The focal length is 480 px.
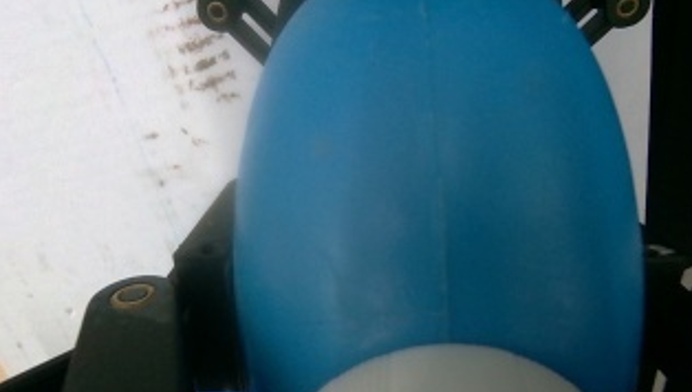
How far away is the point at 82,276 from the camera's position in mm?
359

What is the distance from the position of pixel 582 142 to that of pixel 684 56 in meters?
0.345

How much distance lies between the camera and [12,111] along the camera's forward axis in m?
0.310

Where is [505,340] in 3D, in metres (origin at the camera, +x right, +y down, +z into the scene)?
(0.021, 0.019, 0.063)

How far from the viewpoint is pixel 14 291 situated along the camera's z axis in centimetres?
37.6

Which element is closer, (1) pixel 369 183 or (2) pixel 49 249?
(1) pixel 369 183

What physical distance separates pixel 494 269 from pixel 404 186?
1.7 centimetres

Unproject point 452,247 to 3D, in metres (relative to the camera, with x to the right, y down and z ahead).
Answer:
(0.015, 0.007, 0.065)

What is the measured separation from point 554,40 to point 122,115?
0.286 m

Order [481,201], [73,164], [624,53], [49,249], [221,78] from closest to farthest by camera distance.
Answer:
[481,201], [624,53], [221,78], [73,164], [49,249]

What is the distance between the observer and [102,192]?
1.068 feet

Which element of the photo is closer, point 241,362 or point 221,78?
point 241,362

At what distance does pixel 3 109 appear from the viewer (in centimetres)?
31.0

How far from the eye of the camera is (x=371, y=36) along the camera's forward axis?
2.83 inches

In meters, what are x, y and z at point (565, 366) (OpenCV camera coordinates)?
(0.030, 0.023, 0.064)

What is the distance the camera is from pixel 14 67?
29.7cm

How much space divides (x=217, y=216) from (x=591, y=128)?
6.6cm

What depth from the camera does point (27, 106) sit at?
306 millimetres

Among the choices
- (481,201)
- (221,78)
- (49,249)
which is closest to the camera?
(481,201)

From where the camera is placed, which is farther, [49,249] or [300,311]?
[49,249]

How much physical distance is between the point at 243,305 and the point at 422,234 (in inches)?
1.23

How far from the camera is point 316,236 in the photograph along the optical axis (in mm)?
68

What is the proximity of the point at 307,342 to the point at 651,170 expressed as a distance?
15.02 inches
